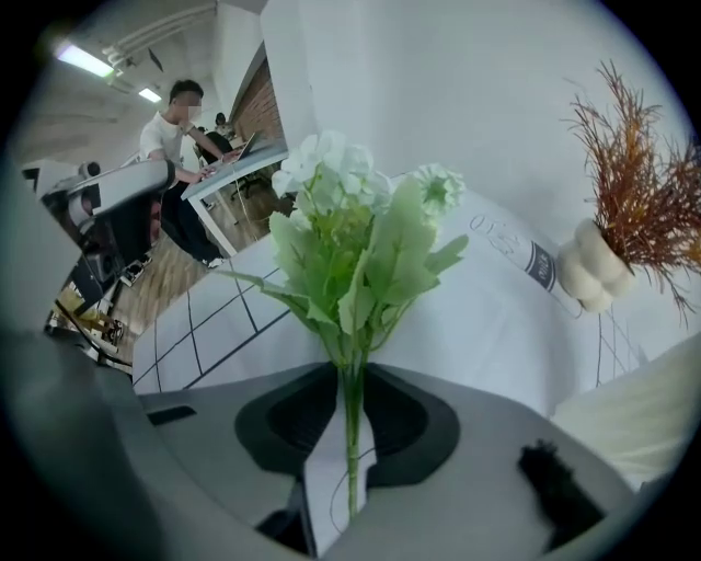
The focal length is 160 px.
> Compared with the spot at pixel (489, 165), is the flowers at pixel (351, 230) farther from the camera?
No
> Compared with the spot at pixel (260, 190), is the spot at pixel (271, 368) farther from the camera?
No
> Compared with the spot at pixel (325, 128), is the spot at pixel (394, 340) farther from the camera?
No
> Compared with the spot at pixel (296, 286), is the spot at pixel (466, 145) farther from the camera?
Yes
